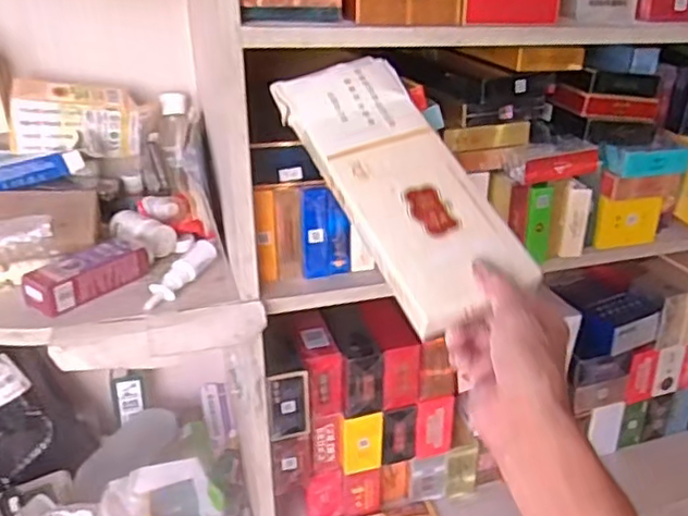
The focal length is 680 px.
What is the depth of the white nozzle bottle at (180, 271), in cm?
70.3
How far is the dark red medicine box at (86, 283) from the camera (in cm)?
67.5
